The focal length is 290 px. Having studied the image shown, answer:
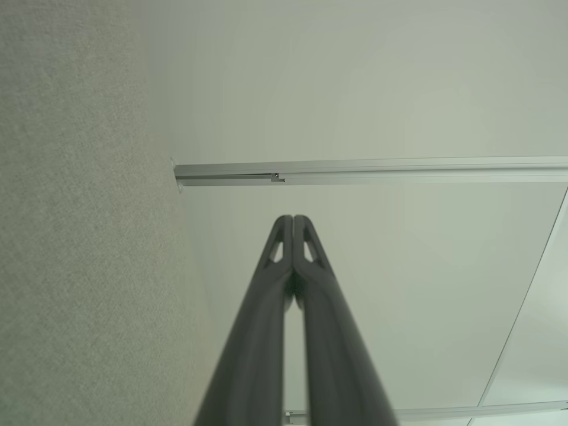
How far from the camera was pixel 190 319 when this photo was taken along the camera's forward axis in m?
0.42

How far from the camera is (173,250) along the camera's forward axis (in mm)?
379

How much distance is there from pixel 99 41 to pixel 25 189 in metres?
0.15

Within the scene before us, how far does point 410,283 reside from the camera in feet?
2.43

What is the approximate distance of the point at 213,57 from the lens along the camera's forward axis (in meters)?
0.54

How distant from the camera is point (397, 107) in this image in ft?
1.82

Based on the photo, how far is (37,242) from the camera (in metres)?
0.18

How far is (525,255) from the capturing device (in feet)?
2.30

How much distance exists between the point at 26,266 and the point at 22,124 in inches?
3.27

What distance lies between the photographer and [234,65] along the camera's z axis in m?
0.55

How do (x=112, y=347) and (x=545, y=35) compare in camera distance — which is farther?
(x=545, y=35)

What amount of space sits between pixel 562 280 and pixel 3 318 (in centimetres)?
106.1

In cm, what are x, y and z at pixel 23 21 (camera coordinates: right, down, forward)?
(-15.7, -11.6, 17.2)

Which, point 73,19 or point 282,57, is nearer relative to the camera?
point 73,19

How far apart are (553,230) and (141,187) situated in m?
0.88

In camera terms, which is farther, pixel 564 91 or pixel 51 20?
pixel 564 91

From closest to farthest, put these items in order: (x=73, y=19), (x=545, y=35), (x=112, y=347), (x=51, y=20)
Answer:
(x=51, y=20), (x=73, y=19), (x=112, y=347), (x=545, y=35)

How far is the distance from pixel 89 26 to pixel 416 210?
0.64 meters

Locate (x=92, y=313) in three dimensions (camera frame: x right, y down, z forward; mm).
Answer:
(-142, 75, 224)

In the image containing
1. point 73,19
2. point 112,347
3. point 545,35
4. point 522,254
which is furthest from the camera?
point 522,254

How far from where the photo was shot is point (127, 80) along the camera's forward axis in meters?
0.29

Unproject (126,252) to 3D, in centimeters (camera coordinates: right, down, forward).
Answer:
(-14.2, 3.6, 27.2)

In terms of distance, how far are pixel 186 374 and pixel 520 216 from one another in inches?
30.07
